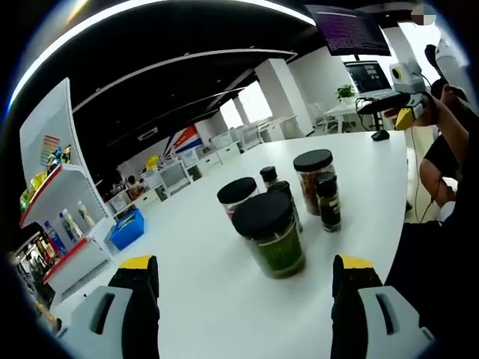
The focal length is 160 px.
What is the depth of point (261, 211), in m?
0.204
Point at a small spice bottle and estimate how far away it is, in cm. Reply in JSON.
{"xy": [326, 179], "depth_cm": 22.2}
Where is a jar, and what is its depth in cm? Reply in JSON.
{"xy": [263, 220], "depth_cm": 18.4}
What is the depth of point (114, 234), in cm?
54.0
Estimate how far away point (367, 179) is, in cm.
33.0
